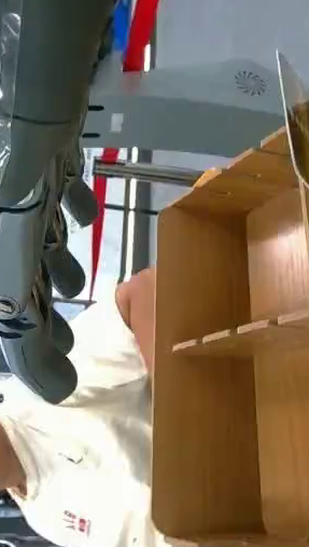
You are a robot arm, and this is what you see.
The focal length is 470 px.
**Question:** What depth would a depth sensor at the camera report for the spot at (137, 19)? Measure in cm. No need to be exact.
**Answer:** 105 cm

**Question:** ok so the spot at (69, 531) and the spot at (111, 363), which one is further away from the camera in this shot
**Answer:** the spot at (69, 531)

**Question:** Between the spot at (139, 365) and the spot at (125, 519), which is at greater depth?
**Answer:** the spot at (125, 519)

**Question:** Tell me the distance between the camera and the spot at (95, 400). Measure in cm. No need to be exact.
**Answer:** 75 cm

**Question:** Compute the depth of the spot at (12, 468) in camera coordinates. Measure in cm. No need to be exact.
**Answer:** 80 cm

